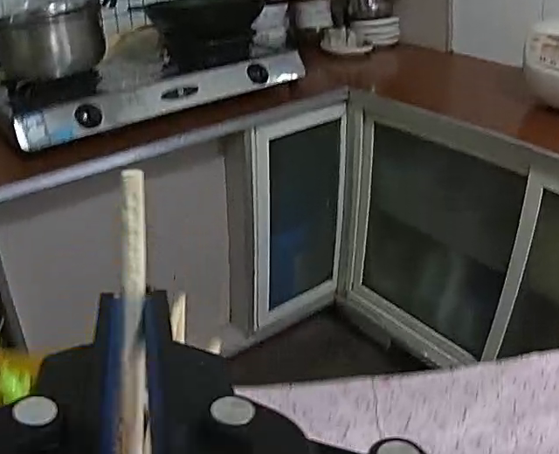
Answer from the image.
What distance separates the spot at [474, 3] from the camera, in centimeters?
152.9 centimeters.

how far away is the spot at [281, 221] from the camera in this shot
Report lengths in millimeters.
1362 millimeters.

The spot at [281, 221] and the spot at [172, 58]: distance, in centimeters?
48.9 centimeters.

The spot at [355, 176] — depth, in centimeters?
142.0 centimeters.

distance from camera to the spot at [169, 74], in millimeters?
1121 millimeters.

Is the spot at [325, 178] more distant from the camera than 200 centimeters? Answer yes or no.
No.

